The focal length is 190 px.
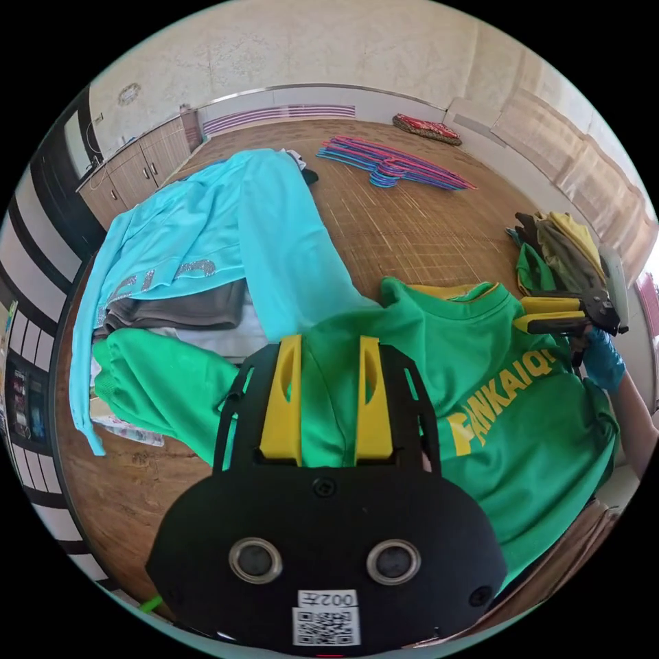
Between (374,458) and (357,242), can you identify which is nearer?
(374,458)

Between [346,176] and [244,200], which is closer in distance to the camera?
[244,200]

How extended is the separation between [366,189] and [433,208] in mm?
195

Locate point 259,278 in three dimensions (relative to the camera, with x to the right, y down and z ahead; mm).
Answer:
(-97, -75, 242)

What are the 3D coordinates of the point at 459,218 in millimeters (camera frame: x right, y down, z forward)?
(366, -333, 426)

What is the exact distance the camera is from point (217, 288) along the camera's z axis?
0.829 ft

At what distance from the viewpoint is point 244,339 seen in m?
0.236

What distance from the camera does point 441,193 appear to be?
0.492m

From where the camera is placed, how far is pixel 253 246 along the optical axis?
0.257 m

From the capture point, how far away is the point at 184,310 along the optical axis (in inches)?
8.99

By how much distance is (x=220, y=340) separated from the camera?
22.9 cm

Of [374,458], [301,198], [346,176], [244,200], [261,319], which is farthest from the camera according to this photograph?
[346,176]

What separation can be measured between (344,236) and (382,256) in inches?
3.21

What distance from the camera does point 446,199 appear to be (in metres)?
0.476

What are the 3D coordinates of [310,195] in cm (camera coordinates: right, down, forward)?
(-4.5, -28.6, 33.9)

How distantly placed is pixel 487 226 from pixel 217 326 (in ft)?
2.477

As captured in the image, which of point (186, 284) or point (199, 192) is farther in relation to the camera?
point (199, 192)

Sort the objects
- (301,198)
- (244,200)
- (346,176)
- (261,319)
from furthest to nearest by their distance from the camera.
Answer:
(346,176) → (301,198) → (244,200) → (261,319)

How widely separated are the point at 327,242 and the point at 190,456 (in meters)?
0.367

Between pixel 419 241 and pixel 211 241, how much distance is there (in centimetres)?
40.6

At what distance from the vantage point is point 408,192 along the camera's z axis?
459 millimetres

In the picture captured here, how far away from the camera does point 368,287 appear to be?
28.8cm

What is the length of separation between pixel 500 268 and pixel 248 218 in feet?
1.816
